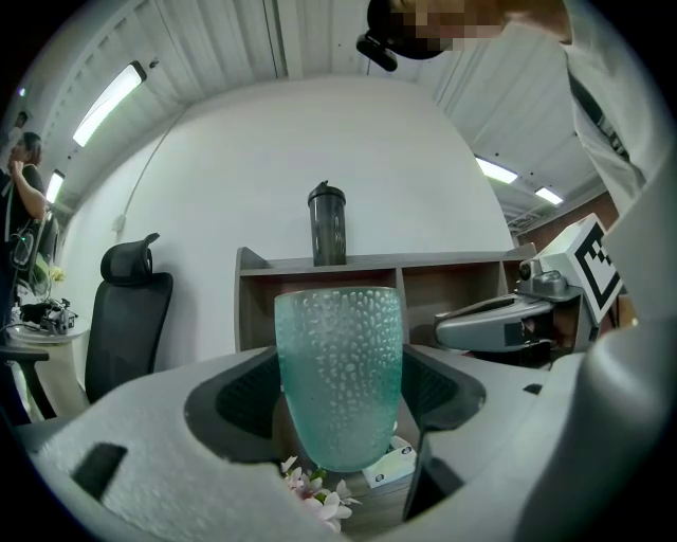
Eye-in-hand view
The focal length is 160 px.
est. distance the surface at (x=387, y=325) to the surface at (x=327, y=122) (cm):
84
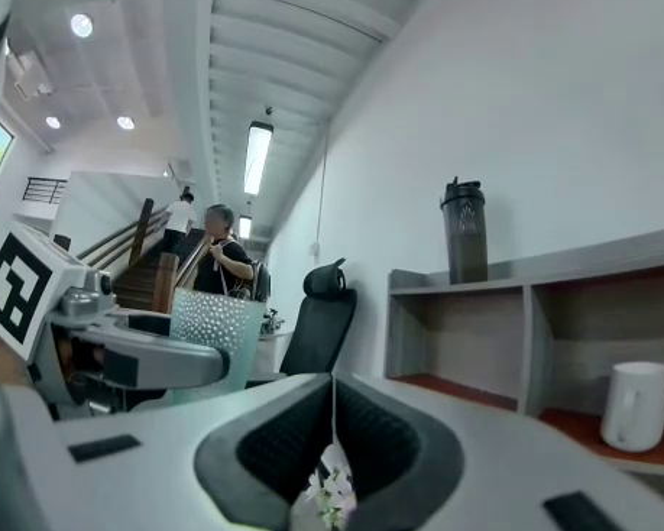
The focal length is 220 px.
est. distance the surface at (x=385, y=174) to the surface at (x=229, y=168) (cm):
245
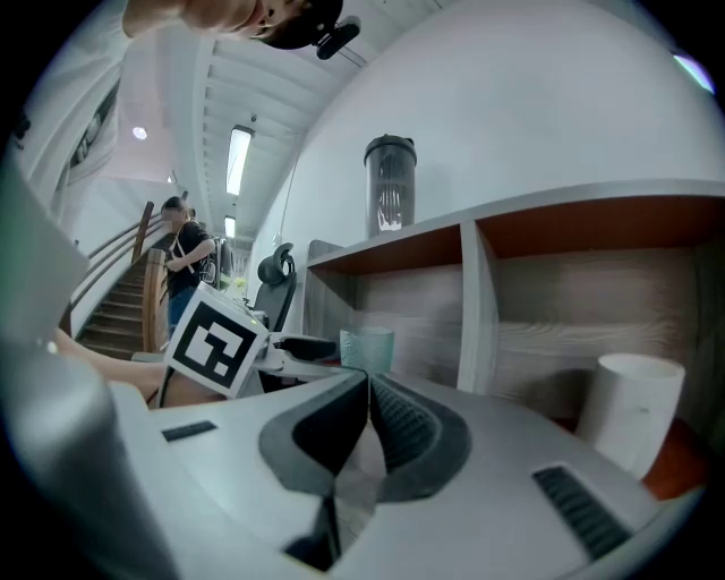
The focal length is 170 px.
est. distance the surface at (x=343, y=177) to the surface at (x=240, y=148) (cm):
146
